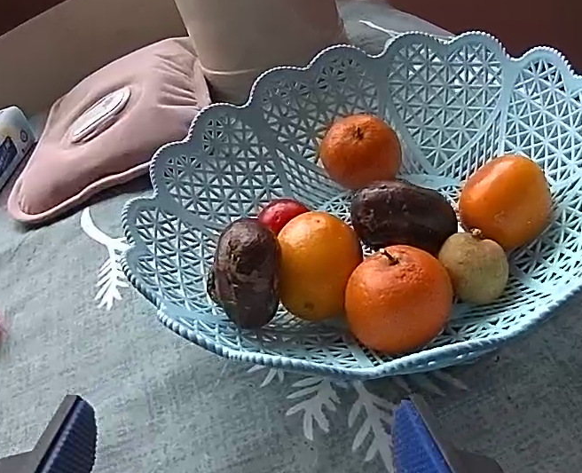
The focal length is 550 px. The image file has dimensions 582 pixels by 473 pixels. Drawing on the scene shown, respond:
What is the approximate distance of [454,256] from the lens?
0.195 metres

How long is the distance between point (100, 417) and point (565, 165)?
23.0cm

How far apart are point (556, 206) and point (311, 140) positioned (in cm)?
13.8

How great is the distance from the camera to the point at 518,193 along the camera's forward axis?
20.1cm

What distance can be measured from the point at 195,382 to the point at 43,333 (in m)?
0.109

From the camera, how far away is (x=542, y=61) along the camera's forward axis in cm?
23.4

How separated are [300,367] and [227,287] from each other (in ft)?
0.191

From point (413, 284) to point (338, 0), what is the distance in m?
0.459

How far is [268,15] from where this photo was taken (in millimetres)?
378

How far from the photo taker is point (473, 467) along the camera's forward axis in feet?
0.281

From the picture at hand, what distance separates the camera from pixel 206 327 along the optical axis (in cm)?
19.0

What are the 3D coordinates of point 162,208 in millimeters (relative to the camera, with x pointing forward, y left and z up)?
(247, 59, 13)

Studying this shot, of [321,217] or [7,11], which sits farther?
[7,11]

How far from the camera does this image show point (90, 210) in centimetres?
34.6

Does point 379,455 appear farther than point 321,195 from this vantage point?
No

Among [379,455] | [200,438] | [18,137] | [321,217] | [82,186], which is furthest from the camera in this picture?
[18,137]

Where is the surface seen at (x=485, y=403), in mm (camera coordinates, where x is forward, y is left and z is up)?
(172, -67, -56)

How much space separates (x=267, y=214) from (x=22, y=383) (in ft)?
0.494

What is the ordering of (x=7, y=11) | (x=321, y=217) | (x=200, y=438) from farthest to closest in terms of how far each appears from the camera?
(x=7, y=11) > (x=321, y=217) > (x=200, y=438)

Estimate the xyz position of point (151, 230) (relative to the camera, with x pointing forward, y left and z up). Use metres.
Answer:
(0.234, 0.061, 0.003)

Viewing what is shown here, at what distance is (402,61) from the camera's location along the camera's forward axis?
0.946 feet

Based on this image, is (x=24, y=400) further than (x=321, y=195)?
No

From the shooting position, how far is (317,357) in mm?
192
